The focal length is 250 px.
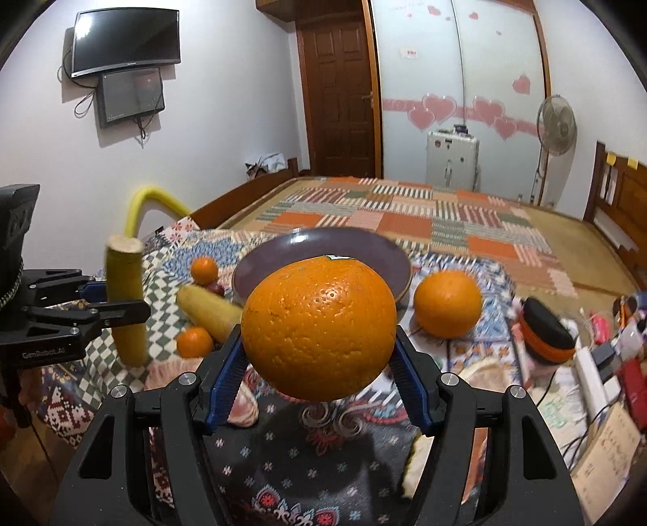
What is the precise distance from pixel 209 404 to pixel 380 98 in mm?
2166

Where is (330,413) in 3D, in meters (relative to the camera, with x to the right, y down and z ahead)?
(0.010, 0.100, 0.152)

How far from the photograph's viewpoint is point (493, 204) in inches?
37.13

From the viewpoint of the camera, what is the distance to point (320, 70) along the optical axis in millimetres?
2099

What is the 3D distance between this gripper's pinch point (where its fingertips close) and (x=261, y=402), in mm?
81

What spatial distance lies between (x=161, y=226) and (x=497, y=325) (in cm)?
156.2

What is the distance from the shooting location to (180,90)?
3.612 feet

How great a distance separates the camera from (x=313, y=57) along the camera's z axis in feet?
6.64

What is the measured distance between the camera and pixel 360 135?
93.57 inches

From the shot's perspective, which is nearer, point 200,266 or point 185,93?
point 200,266

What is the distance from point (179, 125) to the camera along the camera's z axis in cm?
119.5

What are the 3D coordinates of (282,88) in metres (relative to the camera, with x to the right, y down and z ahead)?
(-0.354, -1.894, 2.114)

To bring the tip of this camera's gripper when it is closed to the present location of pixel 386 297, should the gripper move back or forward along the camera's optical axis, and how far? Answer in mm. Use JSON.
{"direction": "back", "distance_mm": 37}

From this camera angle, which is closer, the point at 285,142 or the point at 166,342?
the point at 166,342

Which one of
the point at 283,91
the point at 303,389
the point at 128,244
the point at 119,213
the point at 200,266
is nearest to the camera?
the point at 303,389

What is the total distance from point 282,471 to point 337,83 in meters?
2.92

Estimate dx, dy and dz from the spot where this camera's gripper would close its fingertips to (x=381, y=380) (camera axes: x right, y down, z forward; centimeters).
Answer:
(4.8, 4.8, 4.3)

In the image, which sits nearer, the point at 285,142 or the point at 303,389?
the point at 303,389

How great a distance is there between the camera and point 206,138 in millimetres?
1431

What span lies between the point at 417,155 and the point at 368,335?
83.35 inches

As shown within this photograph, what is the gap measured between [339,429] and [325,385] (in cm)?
9.2

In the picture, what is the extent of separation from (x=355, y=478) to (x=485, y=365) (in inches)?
4.63

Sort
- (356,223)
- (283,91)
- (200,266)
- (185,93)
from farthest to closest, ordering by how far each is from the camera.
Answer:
1. (283,91)
2. (185,93)
3. (356,223)
4. (200,266)

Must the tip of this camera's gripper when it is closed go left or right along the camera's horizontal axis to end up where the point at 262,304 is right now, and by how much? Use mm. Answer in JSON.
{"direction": "left", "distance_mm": 21}

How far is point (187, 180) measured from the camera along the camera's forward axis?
1.38 metres

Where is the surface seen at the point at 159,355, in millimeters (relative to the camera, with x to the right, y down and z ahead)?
(-154, 85, 201)

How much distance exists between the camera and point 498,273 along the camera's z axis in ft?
0.85
